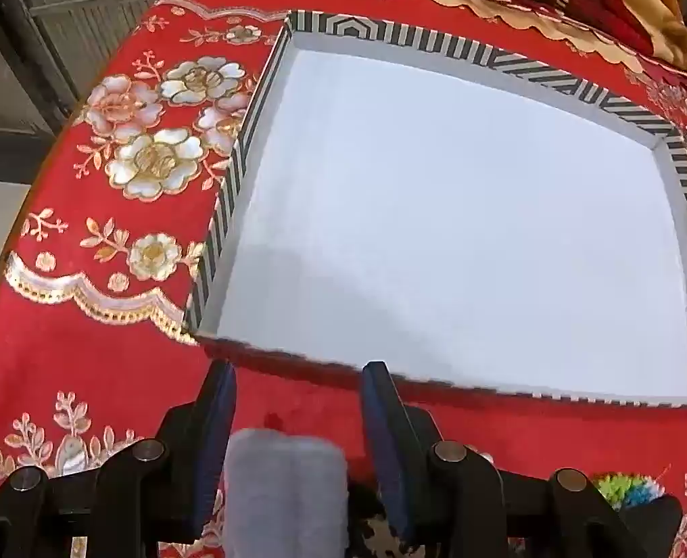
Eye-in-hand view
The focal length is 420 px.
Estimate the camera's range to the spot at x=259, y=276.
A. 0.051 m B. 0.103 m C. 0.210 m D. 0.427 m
C
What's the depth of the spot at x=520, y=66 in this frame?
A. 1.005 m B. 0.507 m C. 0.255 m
C
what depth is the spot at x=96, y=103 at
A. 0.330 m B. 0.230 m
B
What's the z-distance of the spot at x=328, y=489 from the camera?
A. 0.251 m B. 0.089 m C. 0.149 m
C
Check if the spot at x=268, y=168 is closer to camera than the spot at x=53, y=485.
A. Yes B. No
B
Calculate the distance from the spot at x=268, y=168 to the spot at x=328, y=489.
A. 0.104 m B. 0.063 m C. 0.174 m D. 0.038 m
C
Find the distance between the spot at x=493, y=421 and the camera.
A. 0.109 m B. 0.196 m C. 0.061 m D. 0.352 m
B
